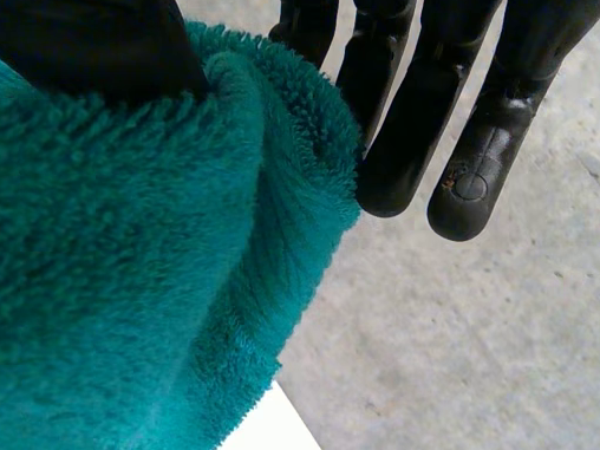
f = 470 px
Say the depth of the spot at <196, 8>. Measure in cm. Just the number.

79.0

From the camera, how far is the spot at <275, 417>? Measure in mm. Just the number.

671

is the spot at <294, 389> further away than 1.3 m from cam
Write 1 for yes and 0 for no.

0

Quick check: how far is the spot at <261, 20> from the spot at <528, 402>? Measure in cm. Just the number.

71.2

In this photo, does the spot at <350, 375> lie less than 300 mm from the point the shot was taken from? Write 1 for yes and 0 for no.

0

